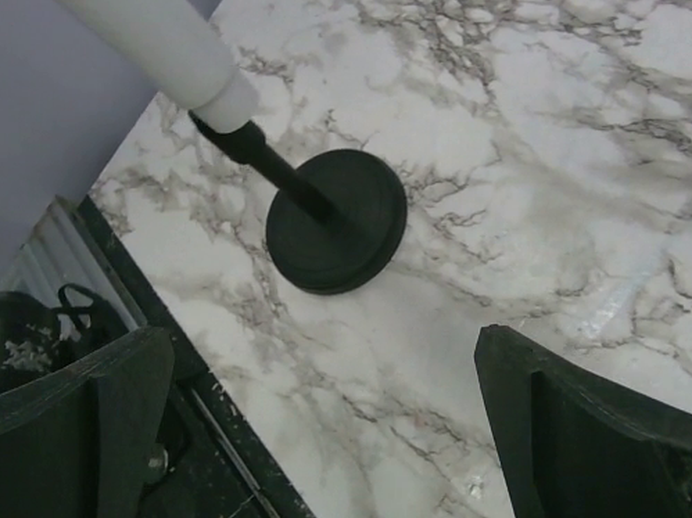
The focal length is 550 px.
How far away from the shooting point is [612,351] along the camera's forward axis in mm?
279

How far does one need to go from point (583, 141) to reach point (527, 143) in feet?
0.11

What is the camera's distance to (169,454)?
41.5 cm

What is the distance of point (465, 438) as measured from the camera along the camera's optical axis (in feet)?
1.00

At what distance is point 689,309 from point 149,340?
0.26 metres

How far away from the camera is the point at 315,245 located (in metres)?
0.38

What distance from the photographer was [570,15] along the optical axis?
0.36 m

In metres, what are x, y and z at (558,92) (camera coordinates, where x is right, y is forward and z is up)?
(0.134, 0.343, 0.105)

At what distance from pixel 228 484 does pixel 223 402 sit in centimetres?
5.9

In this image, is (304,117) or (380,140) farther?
(304,117)

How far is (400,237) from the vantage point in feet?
1.20

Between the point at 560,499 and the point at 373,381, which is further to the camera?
the point at 373,381

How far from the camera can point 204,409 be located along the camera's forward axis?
416mm

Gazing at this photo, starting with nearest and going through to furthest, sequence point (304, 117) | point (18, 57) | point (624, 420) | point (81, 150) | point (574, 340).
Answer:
1. point (624, 420)
2. point (574, 340)
3. point (304, 117)
4. point (18, 57)
5. point (81, 150)

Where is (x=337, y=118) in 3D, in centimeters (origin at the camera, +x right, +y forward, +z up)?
(-0.7, 43.9, 11.3)

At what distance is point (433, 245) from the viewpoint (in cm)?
35.5

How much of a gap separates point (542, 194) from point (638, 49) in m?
0.10

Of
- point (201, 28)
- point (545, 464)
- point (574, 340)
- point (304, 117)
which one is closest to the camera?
point (545, 464)

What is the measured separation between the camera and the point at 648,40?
32.2cm

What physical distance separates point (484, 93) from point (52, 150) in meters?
0.49

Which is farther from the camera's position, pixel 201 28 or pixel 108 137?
pixel 108 137

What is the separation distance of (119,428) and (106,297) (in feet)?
1.49

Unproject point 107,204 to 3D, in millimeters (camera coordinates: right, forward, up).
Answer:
(-256, 583, 59)
